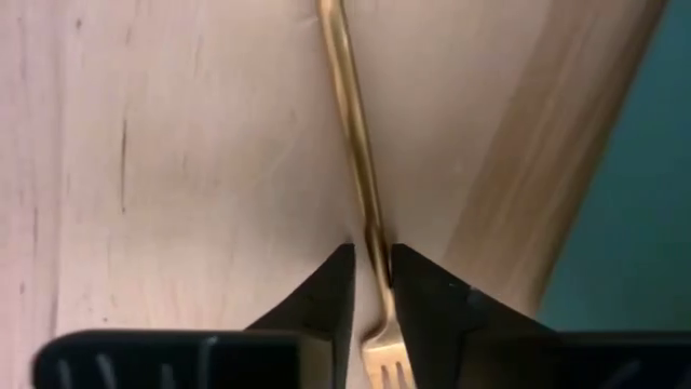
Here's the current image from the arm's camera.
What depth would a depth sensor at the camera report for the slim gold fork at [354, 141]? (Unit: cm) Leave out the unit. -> 8.7
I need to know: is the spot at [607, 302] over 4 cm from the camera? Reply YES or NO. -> YES
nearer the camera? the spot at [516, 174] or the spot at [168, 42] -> spot at [168, 42]
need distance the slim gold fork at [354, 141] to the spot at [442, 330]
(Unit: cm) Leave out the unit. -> 4.7
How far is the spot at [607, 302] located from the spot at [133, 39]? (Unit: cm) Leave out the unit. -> 13.3
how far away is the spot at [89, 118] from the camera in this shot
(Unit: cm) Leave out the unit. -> 8.0
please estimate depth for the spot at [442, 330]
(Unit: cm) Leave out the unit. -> 6.6
